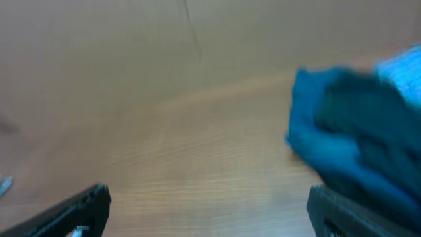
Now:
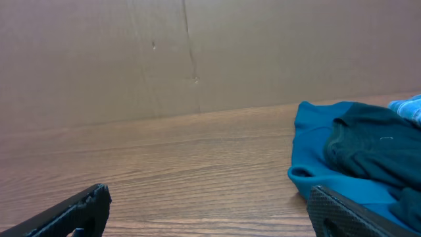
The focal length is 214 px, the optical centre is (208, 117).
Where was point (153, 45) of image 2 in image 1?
[158, 32]
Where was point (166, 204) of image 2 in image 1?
[195, 170]
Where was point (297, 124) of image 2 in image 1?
[294, 92]
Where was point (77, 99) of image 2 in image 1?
[99, 89]
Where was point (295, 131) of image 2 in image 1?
[292, 99]
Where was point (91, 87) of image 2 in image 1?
[109, 77]
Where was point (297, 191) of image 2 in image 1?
[292, 150]
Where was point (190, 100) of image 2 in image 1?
[198, 77]
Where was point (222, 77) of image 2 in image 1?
[225, 53]
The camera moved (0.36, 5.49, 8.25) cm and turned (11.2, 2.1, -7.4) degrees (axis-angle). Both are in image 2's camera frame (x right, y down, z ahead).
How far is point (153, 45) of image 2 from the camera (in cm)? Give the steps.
Match in image 1: (158, 32)
Lens distortion: small
Without the rotation = (158, 32) rotated by (-11.2, -2.1, 7.4) degrees = (161, 71)
Parallax in y = 71 − 45 = 26 px
Pixels from centre = 71 − 117 = -46 px
Depth = (focal length × move down − pixels from centre × move ahead) / parallax = (214 × 5.49 − (-46) × 8.25) / 26 = (1174.86 − (-379.5)) / 26 = 1554.36 / 26 = 59.8 cm
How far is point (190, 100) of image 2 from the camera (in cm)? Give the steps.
Match in image 1: (198, 77)
Lens distortion: small
Without the rotation = (198, 77) rotated by (-11.2, -2.1, 7.4) degrees = (193, 118)
Parallax in y = 118 − 100 = 18 px
Pixels from centre = 118 − 117 = 1 px
Depth = (focal length × move down − pixels from centre × move ahead) / parallax = (214 × 5.49 − 1 × 8.25) / 18 = (1174.86 − 8.25) / 18 = 1166.61 / 18 = 64.8 cm
